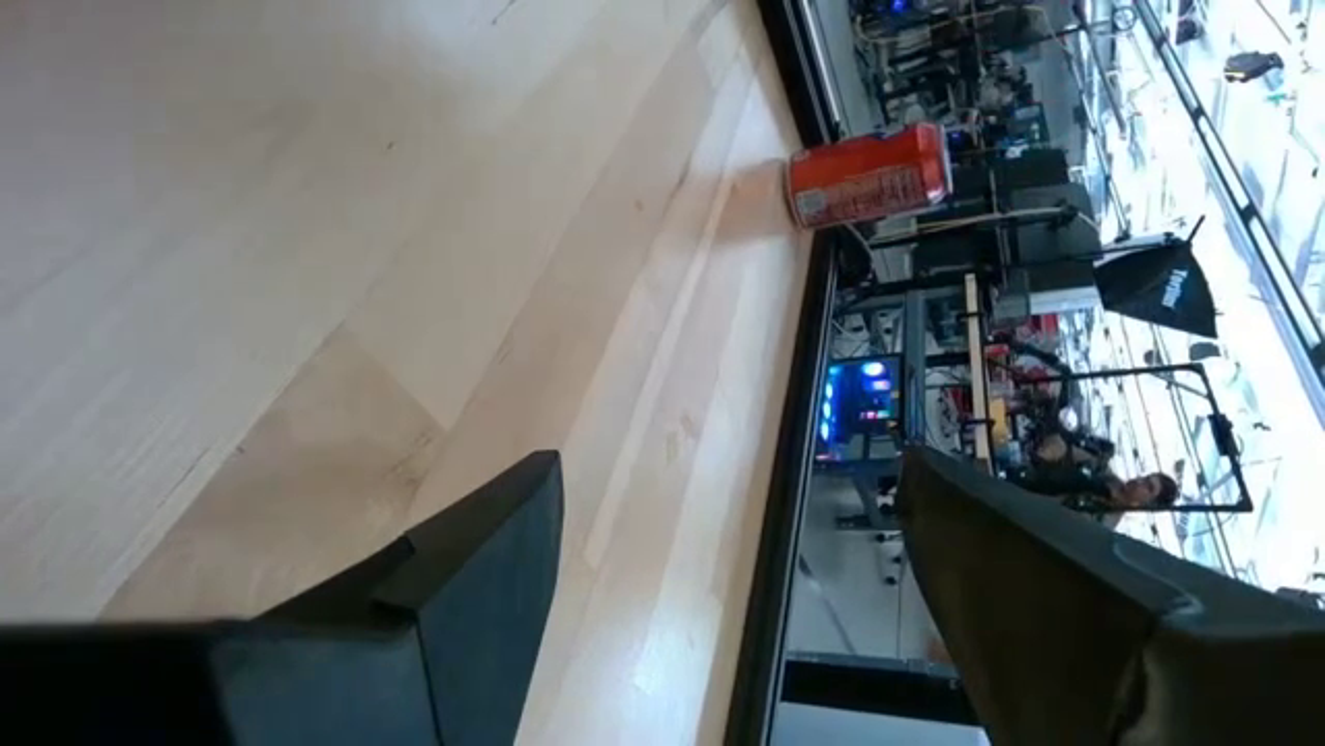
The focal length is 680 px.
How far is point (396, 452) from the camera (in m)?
0.196
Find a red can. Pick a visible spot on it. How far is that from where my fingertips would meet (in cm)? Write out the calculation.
Where the fingertips would meet: at (715, 491), depth: about 10.9 cm
Red can: at (876, 177), depth: about 51.3 cm
Ahead = object depth - fingertip depth = 51.3 - 10.9 = 40.4 cm
Right of the fingertips: about 16.1 cm
Down from the fingertips: about -16.9 cm
Total distance = sqrt(ahead^2 + right^2 + down^2) = sqrt(40.4^2 + 16.1^2 + (-16.9)^2) = 46.7 cm
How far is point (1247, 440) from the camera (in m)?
3.518
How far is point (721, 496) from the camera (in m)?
0.393
